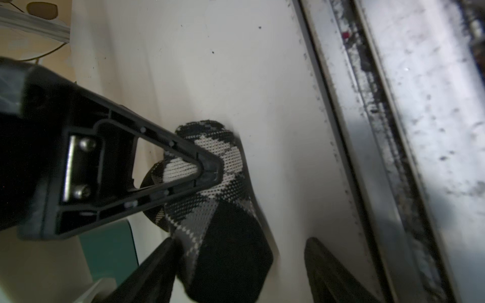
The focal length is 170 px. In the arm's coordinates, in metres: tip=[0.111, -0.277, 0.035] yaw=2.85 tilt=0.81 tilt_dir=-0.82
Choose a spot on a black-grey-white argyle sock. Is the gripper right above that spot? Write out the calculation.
Black-grey-white argyle sock: at (210, 199)
Spot straight below the gripper: (241, 249)
Gap right in the picture ≈ -0.017 m
Gap up in the picture ≈ 0.024 m
Picture right, in the arm's axes = (cos(yaw), sin(yaw)) = (cos(2.85), sin(2.85)) = (-0.958, 0.287)
Picture up, in the arm's axes = (-sin(yaw), cos(yaw)) = (-0.287, -0.958)
Move = gap right × picture right + gap up × picture up = -0.017 × (-0.958, 0.287) + 0.024 × (-0.287, -0.958) = (0.009, -0.028) m
Target = tip + move = (0.111, -0.277) + (0.009, -0.028) = (0.120, -0.305) m
Distance to move = √(0.009² + (-0.028)²) = 0.029 m
Lined up (within 0.02 m)? 0.029 ≥ 0.02, so no
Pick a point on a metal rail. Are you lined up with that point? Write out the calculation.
Metal rail: at (367, 157)
Spot straight below the gripper: (241, 249)
Gap right in the picture ≈ 0.052 m
Gap up in the picture ≈ 0.050 m
Picture right, in the arm's axes = (cos(yaw), sin(yaw)) = (cos(2.85), sin(2.85)) = (-0.958, 0.287)
Picture up, in the arm's axes = (-sin(yaw), cos(yaw)) = (-0.287, -0.958)
Move = gap right × picture right + gap up × picture up = 0.052 × (-0.958, 0.287) + 0.050 × (-0.287, -0.958) = (-0.064, -0.033) m
Target = tip + move = (0.111, -0.277) + (-0.064, -0.033) = (0.047, -0.310) m
Distance to move = √((-0.064)² + (-0.033)²) = 0.072 m
Lined up (within 0.02 m)? 0.072 ≥ 0.02, so no
